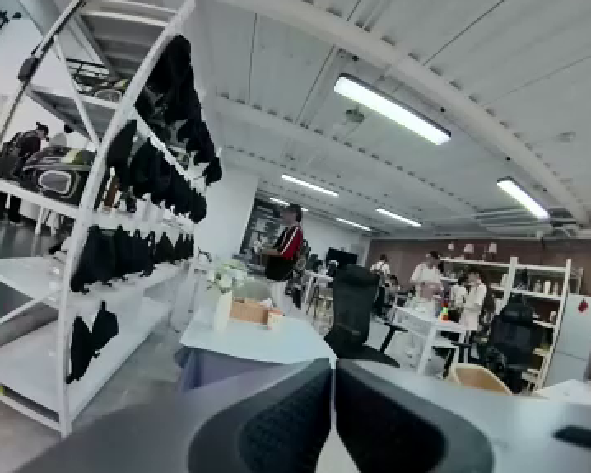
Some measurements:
- Give the pixel coordinates of any table. (Use "not visible" if it's out of view.)
- column 247, row 341
- What's the z-distance of pixel column 274, row 111 from the camera? Use m. Reply in plain English.
- Pixel column 274, row 111 has a depth from the camera of 3.38 m.
